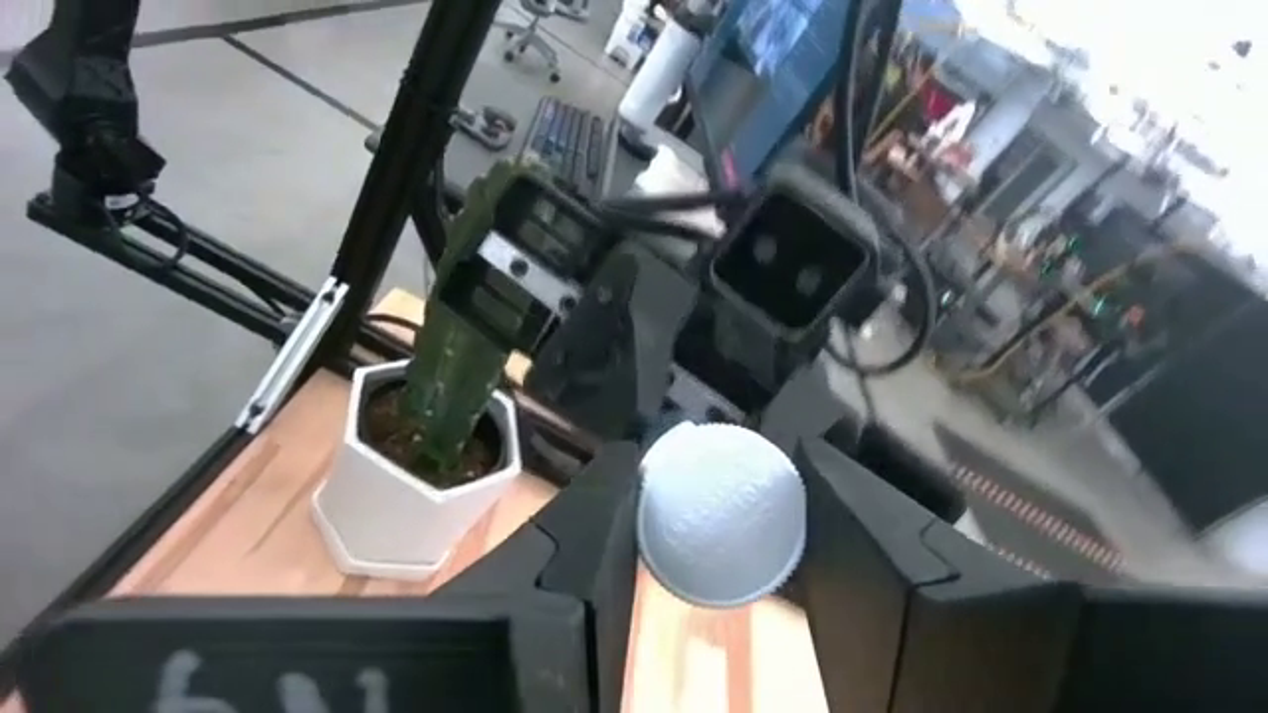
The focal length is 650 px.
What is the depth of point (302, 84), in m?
2.613
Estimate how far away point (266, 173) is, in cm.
209.7
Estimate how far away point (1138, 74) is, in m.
4.054
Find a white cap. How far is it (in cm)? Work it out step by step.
Location: (724, 492)
Edge pixels: (721, 424), (721, 607)
Apparent size = 607 - 424 = 183 px
Actual size ≈ 2.6 cm
Depth = focal length × actual size / apparent size = 650 × 2.6 / 183 = 9.2 cm
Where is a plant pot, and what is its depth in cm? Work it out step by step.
Location: (393, 521)
Edge pixels: (338, 454), (490, 505)
Apparent size = √((490 - 338)² + (505 - 454)²) = 160 px
Actual size ≈ 11.5 cm
Depth = focal length × actual size / apparent size = 650 × 11.5 / 160 = 46.7 cm
